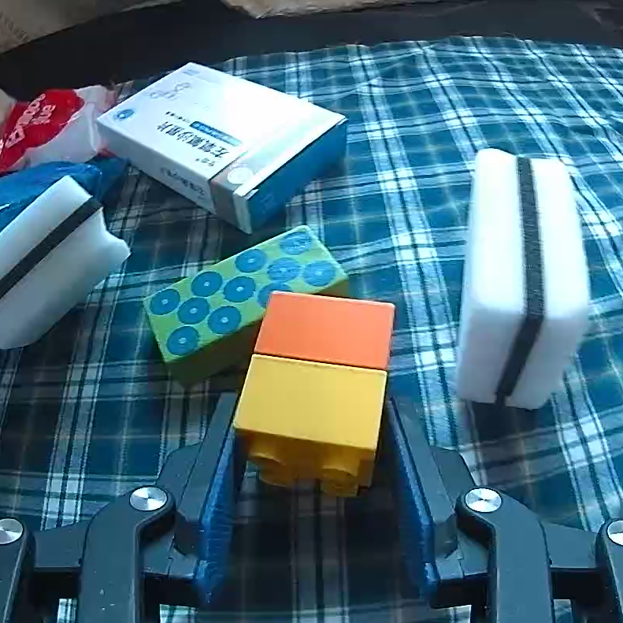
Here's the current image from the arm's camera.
Operator: Point to a yellow block.
Robot: [312, 417]
Operator: Where in the image do you see a green dotted block, and how far from the camera (in millimetres)?
Robot: [233, 291], 145 mm
